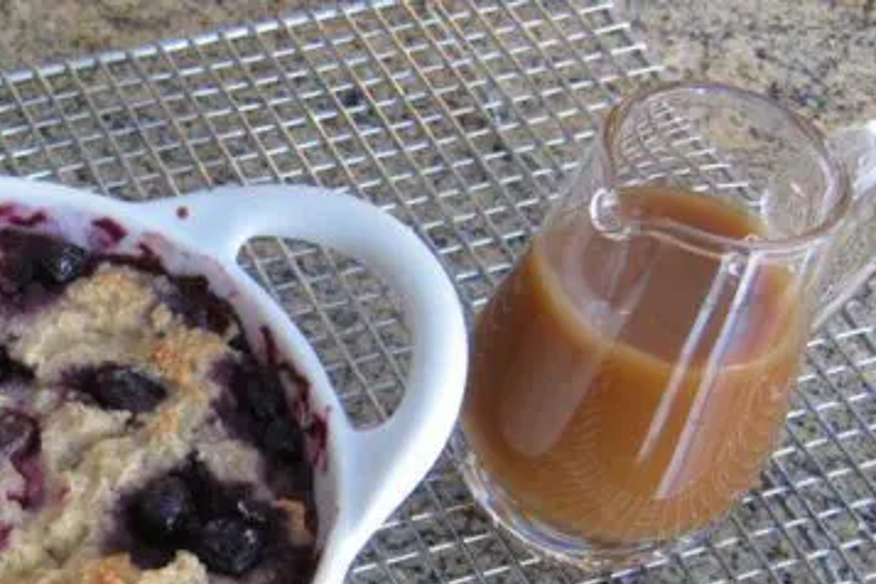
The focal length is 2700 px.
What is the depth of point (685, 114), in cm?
55.3
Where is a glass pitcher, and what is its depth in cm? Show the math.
Location: (673, 315)
Edges: (511, 531), (864, 123)
Apparent span = √((864 − 511)² + (531 − 123)²) = 540 px
Real span ≈ 11.0 cm
Depth = focal length × real span ÷ apparent span = 2700 × 11.0 ÷ 540 = 55.0 cm
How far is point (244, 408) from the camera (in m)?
0.537
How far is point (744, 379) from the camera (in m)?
0.539
